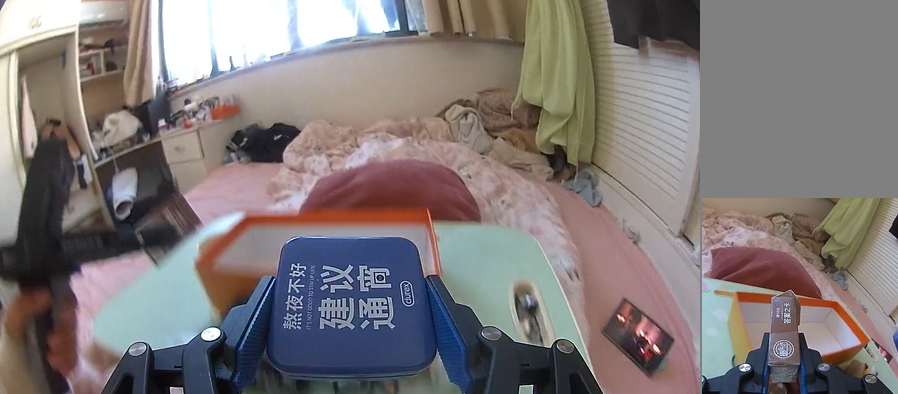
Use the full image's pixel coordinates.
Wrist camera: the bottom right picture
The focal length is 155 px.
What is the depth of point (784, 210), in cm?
122.7
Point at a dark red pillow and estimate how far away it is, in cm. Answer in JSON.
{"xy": [762, 269], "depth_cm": 42.0}
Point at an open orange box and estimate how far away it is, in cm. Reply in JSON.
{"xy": [843, 313], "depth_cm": 33.0}
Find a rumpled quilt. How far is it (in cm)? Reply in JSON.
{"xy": [712, 233], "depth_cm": 73.8}
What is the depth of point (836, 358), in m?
0.22
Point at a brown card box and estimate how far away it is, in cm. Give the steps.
Position in the image: (784, 329)
Endpoints: (769, 337), (798, 338)
Size in pixels = sqrt((798 - 769)^2 + (338 - 337)^2) = 29 px
Physical size: about 1.8 cm
Depth = focal length * physical size / size in pixels = 155 * 1.8 / 29 = 9.6 cm
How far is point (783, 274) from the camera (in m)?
0.43
